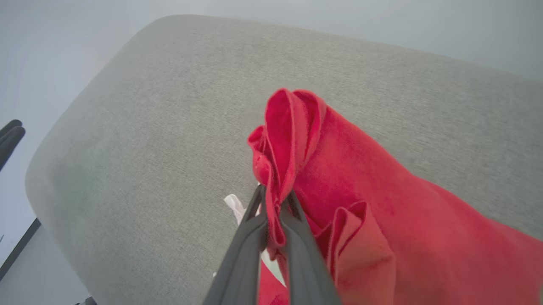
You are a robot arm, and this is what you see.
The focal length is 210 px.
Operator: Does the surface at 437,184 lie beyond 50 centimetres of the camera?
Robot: no
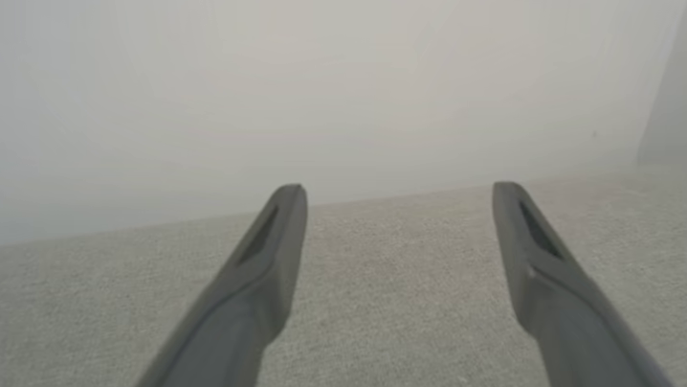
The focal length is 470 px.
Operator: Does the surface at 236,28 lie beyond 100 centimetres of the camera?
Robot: no
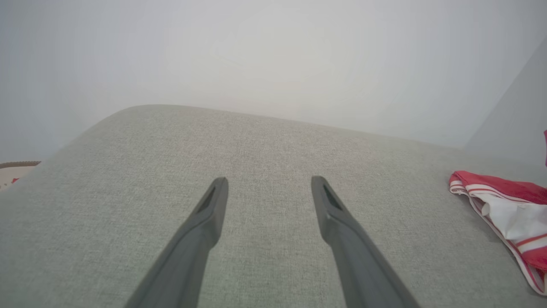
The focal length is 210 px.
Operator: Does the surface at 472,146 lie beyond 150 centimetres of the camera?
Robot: no
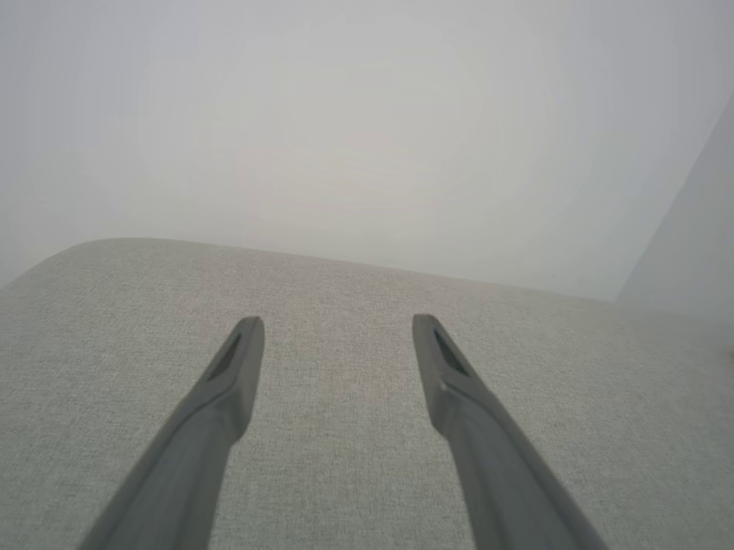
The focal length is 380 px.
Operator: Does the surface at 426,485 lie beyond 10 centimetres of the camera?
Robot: yes
